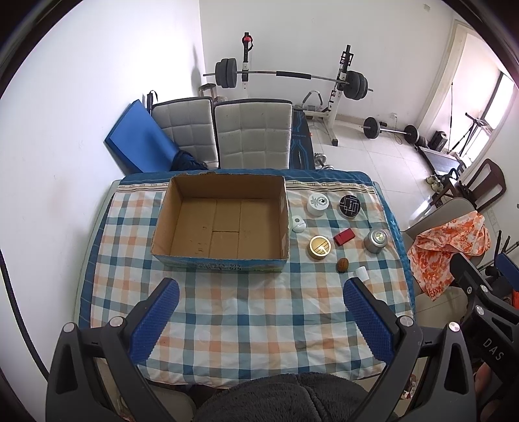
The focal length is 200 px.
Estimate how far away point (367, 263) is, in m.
0.52
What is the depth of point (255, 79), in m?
1.74
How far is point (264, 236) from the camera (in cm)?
55.9
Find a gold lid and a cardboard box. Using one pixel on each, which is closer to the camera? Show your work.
Gold lid: pixel (319, 246), depth ≈ 52.8 cm
Cardboard box: pixel (217, 220), depth ≈ 58.1 cm
Comparison: 52.8 < 58.1
Closer: gold lid
